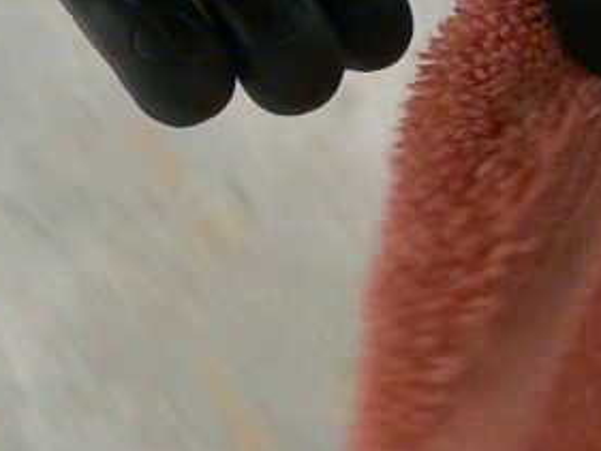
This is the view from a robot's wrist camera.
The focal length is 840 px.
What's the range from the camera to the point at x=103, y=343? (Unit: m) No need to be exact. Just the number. 0.48
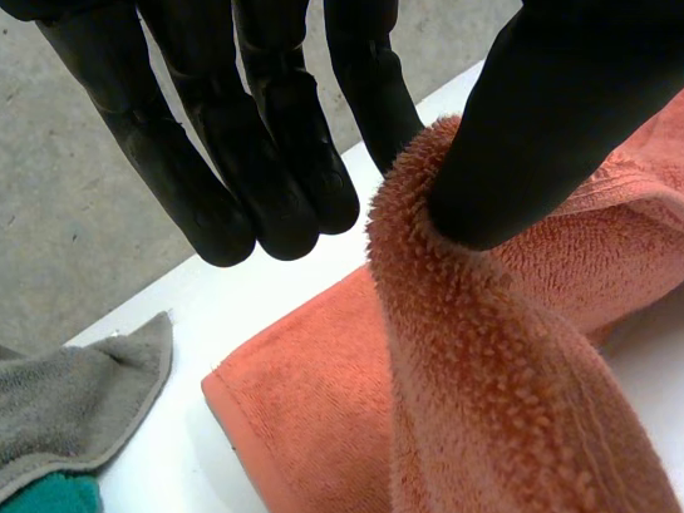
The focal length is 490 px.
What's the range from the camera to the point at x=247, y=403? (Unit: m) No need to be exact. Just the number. 0.30
